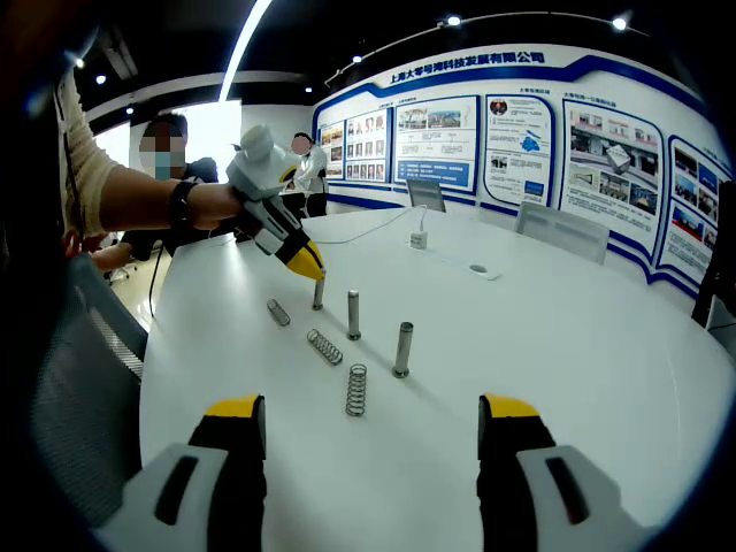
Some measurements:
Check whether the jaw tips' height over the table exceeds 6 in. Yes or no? no
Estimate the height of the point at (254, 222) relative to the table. 5.0 in
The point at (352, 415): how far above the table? 0.0 in
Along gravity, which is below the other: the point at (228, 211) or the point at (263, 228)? the point at (263, 228)
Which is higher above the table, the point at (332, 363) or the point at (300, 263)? the point at (300, 263)
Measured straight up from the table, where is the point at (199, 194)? 6.6 in
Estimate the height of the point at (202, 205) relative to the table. 6.1 in
